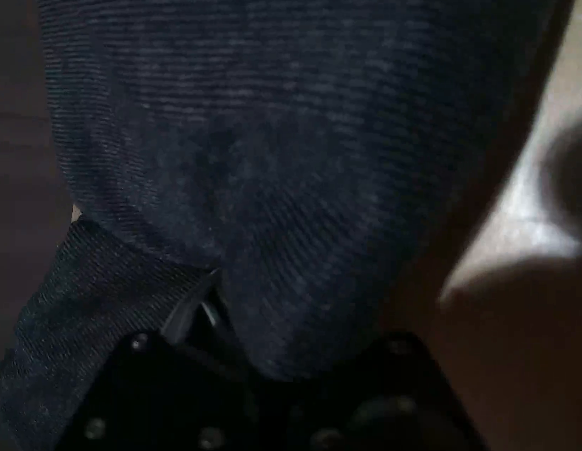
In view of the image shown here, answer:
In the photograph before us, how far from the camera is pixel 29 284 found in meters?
0.843

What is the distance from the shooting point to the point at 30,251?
813 mm

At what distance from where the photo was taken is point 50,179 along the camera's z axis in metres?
0.779

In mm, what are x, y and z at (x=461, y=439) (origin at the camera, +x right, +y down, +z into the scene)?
(29, 38, 57)

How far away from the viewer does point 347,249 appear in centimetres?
6.1

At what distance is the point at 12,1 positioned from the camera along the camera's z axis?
553mm

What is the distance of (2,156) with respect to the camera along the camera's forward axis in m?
0.680

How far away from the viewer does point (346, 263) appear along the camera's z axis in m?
0.062

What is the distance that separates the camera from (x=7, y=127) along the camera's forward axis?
663 millimetres

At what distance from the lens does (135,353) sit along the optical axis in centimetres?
7.8
